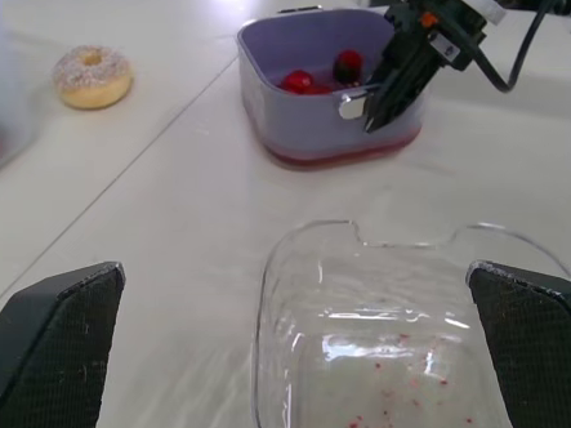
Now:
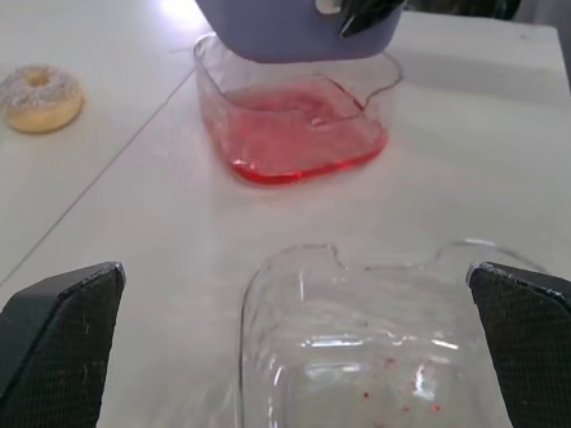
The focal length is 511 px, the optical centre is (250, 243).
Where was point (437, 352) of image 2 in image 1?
[449, 331]
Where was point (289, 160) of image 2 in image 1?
[322, 143]
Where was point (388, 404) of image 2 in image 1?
[398, 375]
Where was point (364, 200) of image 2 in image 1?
[393, 185]
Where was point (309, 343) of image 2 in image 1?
[328, 314]
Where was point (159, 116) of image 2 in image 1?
[202, 98]
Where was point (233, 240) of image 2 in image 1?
[264, 216]
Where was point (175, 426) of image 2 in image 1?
[199, 379]
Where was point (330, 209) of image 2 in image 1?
[359, 192]
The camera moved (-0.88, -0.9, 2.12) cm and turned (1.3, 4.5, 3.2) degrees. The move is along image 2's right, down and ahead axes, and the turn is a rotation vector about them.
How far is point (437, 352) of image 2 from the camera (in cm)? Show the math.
In image 1: (449, 331)
Lens distortion: small
Corrected for the turn = (449, 331) rotated by (-1.3, -4.5, -3.2) degrees = (410, 331)
Shift in x = 410 - 437 = -27 px
Pixels from centre = 410 - 250 = 160 px
Depth = (focal length · move right - pixels from centre · move ahead) / shift = (511 · (-0.88) - 160 · 2.12) / (-27) = (-449.68 - 339.2) / (-27) = -788.88 / (-27) = 29.2 cm
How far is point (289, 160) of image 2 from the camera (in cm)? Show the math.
In image 1: (322, 143)
Lens distortion: small
Corrected for the turn = (322, 143) rotated by (-1.3, -4.5, -3.2) degrees = (276, 153)
Shift in x = 276 - 289 = -13 px
Pixels from centre = 276 - 250 = 26 px
Depth = (focal length · move right - pixels from centre · move ahead) / shift = (511 · (-0.88) - 26 · 2.12) / (-13) = (-449.68 - 55.12) / (-13) = -504.8 / (-13) = 38.8 cm
